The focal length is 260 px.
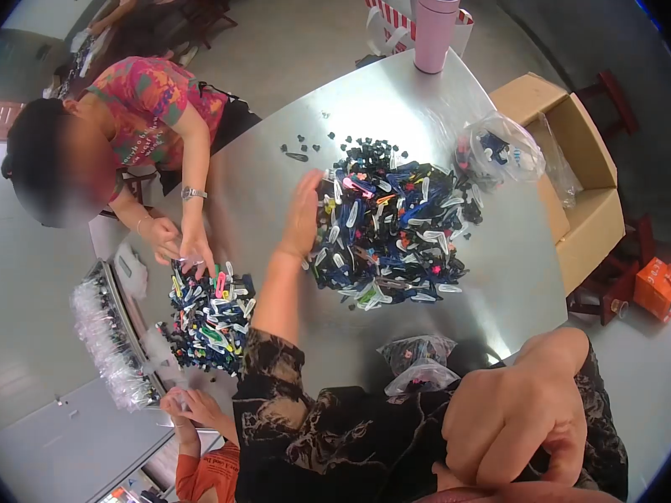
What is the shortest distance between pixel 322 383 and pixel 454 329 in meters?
0.359

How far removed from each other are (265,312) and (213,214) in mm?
313

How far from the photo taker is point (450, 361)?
0.567 meters

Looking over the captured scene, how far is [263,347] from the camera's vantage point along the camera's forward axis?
0.360m

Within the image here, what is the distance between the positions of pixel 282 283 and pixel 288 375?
146mm

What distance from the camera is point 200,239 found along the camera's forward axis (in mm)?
486

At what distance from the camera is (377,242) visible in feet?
1.484

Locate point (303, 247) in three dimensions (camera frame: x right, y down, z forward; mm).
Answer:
(-51, -7, 410)

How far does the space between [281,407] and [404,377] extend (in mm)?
194

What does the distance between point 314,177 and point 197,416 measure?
0.684 metres

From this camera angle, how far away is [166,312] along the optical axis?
26.15 inches

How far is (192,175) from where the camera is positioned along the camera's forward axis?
49.4 centimetres

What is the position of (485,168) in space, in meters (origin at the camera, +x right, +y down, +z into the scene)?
(0.220, -0.121, 0.319)

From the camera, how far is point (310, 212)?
0.402 metres

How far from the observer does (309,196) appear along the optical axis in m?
0.405

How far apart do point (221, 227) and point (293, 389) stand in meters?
0.397

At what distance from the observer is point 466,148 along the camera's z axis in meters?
0.374

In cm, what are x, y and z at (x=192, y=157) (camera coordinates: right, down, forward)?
(-32.1, -21.4, 49.2)
